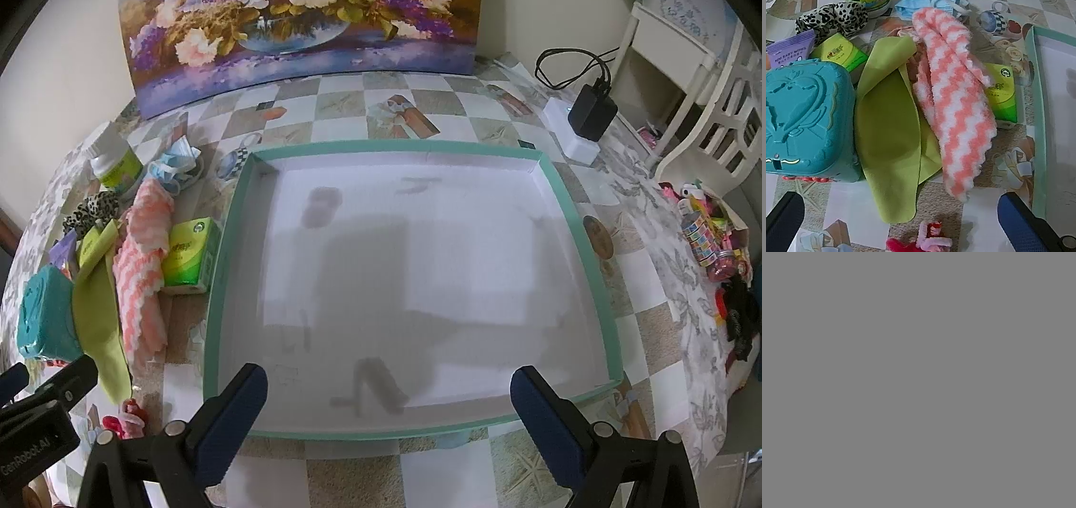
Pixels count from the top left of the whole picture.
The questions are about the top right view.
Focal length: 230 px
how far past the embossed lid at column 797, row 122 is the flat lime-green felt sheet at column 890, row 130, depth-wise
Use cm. Looks like 5.9 centimeters.
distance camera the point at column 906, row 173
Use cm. Roughly 19.1 centimeters from the viewpoint.
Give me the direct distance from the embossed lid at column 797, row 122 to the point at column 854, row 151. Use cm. Roughly 5.4 centimeters in a straight line.
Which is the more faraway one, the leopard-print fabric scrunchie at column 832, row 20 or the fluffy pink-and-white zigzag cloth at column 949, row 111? The farther one is the leopard-print fabric scrunchie.
